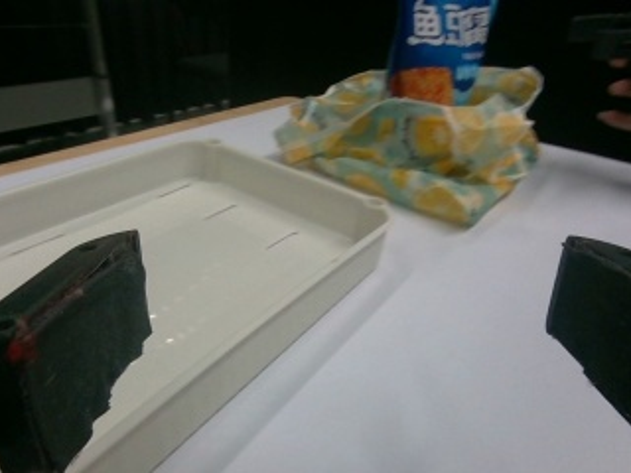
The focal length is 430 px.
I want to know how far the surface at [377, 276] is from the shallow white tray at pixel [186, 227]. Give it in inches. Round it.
Approximately 6 in

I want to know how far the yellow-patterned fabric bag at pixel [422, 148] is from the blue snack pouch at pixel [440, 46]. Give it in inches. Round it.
Approximately 4 in

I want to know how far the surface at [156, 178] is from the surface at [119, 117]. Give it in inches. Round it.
Approximately 89 in

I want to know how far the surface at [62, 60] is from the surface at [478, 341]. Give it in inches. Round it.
Approximately 78 in

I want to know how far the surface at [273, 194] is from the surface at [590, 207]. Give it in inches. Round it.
Approximately 12 in

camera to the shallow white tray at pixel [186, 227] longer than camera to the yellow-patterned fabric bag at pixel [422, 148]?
No

